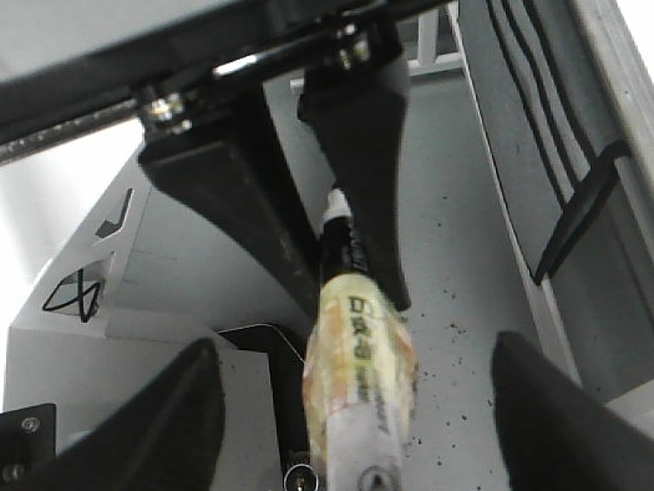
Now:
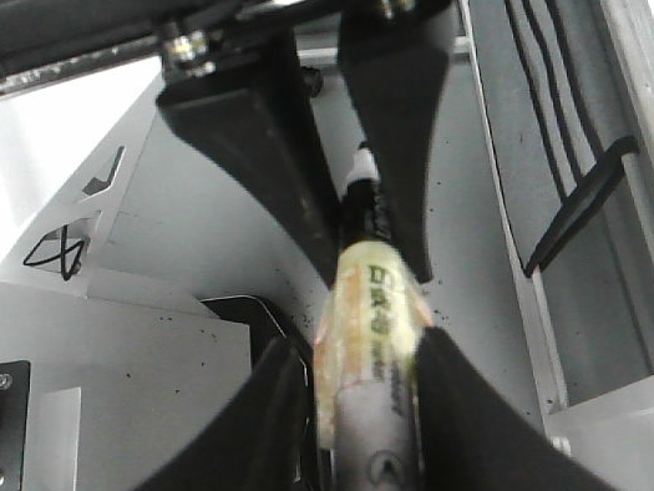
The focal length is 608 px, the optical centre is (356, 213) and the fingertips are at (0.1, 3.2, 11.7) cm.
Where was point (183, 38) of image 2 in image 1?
[160, 100]
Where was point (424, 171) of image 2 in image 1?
[392, 206]
